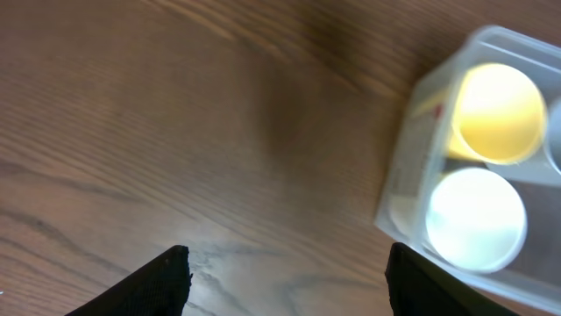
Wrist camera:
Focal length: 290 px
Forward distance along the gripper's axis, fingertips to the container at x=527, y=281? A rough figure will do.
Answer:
0.15 m more.
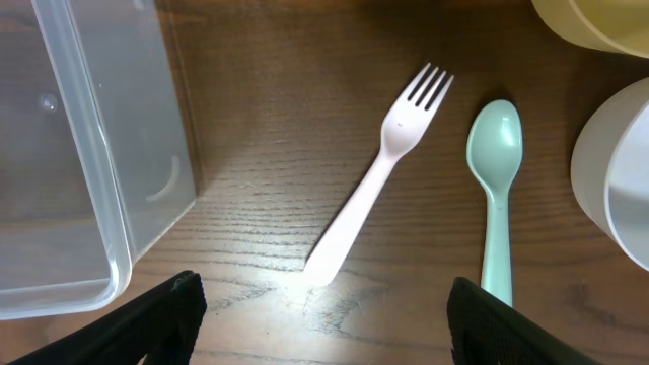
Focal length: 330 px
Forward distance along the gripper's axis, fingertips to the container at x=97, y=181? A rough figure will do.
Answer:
0.03 m more.
